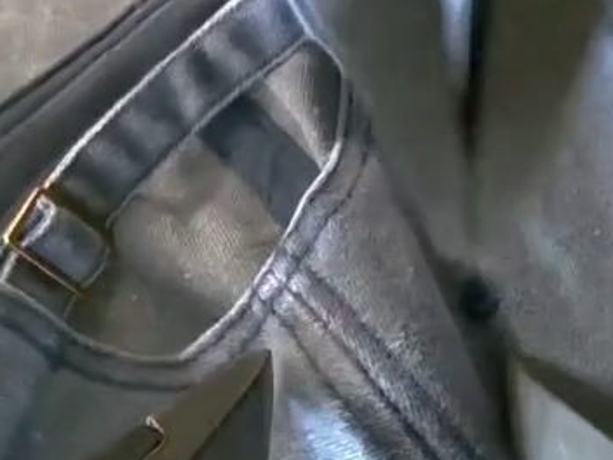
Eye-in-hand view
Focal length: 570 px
Prompt: Would choosing the crown at (378,349) be an error if the request was for whichever of the crown at (378,349) and the brass buckle at (47,229) is further right in the image?
Response: no

Prompt: If the picture were mirrored horizontally, on which side of the crown at (378,349) would the brass buckle at (47,229) show up, left or right?
Response: right

